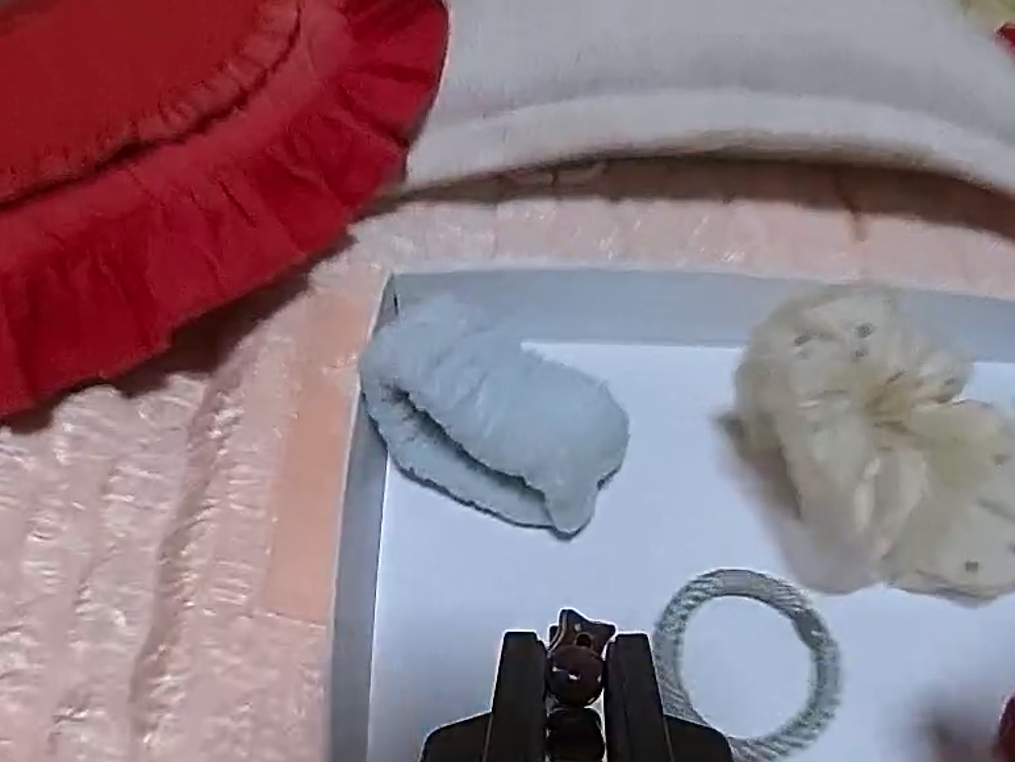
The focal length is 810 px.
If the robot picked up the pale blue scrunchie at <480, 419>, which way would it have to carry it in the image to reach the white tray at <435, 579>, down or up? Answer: down
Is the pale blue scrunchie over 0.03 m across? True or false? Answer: true
